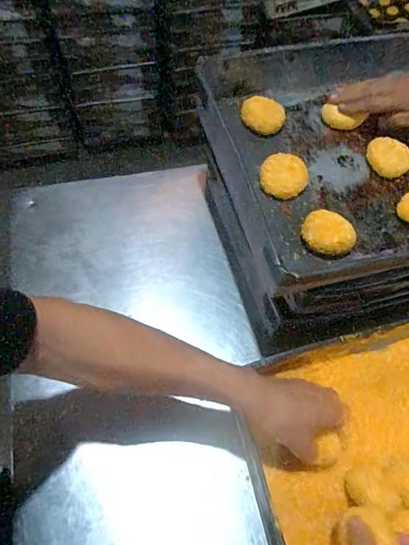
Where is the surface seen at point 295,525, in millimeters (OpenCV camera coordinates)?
(102, 284, 448)

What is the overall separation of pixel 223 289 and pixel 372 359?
23.9 cm

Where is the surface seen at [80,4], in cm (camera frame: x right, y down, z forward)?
(-40.3, -87.1, 129.8)

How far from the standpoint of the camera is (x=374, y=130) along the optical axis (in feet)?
1.877

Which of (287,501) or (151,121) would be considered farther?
(151,121)

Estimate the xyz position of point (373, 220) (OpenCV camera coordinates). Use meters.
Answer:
(0.227, -0.069, 0.529)

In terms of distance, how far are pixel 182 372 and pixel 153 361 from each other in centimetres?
3.0

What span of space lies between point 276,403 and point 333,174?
333 mm

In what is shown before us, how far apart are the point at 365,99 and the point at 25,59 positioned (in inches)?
54.23

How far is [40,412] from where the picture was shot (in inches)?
20.81

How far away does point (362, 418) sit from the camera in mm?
488

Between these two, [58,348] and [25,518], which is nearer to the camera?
[58,348]

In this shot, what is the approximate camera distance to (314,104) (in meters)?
0.626

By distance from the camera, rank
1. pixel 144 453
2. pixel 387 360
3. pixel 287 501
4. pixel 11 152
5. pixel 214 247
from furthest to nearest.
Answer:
pixel 11 152, pixel 214 247, pixel 387 360, pixel 144 453, pixel 287 501

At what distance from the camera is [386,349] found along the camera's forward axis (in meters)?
0.563

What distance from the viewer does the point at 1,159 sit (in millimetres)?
1713

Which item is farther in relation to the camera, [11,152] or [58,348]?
[11,152]

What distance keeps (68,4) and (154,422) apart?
1373 millimetres

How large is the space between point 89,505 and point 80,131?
1625 millimetres

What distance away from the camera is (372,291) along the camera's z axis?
0.547 meters

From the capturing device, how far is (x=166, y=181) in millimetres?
740

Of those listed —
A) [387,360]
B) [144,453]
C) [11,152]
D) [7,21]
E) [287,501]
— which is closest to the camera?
[287,501]

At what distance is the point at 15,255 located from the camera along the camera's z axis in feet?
2.121
